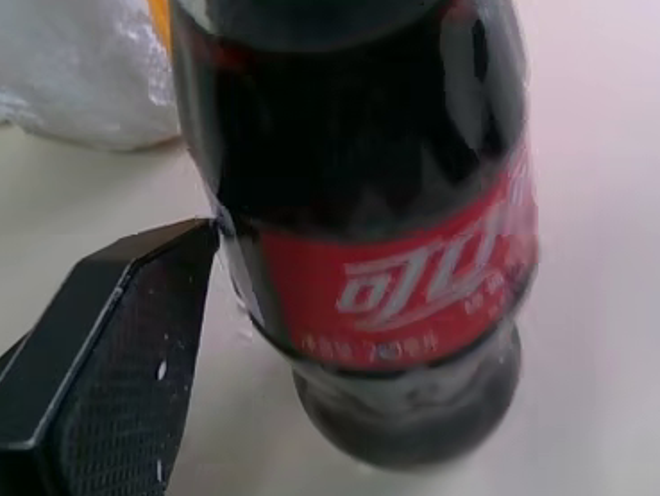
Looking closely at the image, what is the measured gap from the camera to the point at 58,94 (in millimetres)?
207

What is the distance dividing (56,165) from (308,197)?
0.181 metres

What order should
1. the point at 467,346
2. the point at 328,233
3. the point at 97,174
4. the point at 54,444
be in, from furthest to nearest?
1. the point at 97,174
2. the point at 467,346
3. the point at 328,233
4. the point at 54,444

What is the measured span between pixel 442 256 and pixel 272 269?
2.2 centimetres

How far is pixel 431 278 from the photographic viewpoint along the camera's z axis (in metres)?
0.092

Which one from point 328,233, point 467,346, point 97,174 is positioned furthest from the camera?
point 97,174

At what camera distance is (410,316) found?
9.6 centimetres

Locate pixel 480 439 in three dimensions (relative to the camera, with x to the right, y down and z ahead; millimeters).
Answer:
(34, 42, 158)

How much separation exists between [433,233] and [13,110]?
18.2 cm

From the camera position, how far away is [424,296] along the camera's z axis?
0.309ft

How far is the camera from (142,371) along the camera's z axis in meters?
0.075

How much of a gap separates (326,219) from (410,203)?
0.033ft

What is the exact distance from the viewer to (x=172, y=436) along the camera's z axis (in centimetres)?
8.4

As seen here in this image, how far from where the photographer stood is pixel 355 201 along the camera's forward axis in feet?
0.265

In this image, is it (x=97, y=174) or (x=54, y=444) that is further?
(x=97, y=174)

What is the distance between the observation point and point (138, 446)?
75 millimetres

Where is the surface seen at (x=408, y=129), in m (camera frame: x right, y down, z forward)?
(0.009, -0.013, 0.077)

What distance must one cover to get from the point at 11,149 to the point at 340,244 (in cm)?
19.5

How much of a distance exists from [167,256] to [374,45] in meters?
0.034

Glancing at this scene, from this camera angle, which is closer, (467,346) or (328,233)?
(328,233)

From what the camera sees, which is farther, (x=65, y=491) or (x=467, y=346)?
(x=467, y=346)

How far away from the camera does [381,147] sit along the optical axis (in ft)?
0.250

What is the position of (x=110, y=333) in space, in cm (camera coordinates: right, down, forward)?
(-2.1, 0.8, 6.8)
